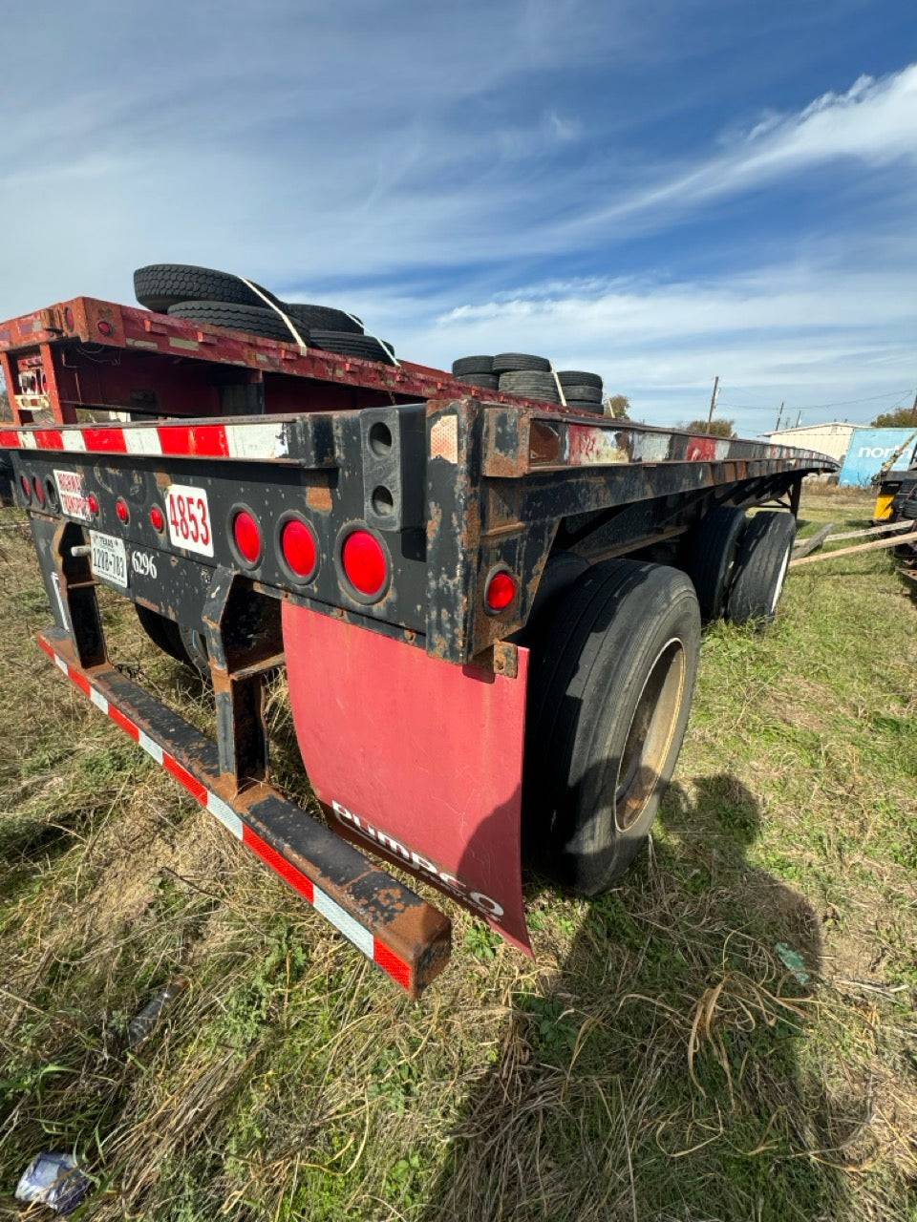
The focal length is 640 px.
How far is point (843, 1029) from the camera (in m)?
1.925
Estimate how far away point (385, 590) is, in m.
1.364
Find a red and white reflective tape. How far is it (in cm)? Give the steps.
Position in the image: (244, 830)
Edge pixels: (38, 642), (409, 984)
Apparent size = √((409 − 38)² + (984 − 642)²) = 505 px
Physical size ≈ 126.1 cm
Depth = focal length × physical size / apparent size = 640 × 126.1 / 505 = 159.8 cm
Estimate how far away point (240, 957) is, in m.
2.016
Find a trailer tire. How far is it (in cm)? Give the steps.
Position in the image: (607, 719)
Edge pixels: (570, 887), (641, 562)
Apparent size = √((641 − 570)² + (887 − 562)²) = 333 px
Physical size ≈ 97.9 cm
Depth = focal length × physical size / apparent size = 640 × 97.9 / 333 = 188.2 cm
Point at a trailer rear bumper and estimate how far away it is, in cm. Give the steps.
Position in the image: (276, 832)
Edge pixels: (42, 637), (441, 967)
Apparent size = √((441 − 42)² + (967 − 637)²) = 518 px
Physical size ≈ 129.8 cm
Depth = focal length × physical size / apparent size = 640 × 129.8 / 518 = 160.4 cm
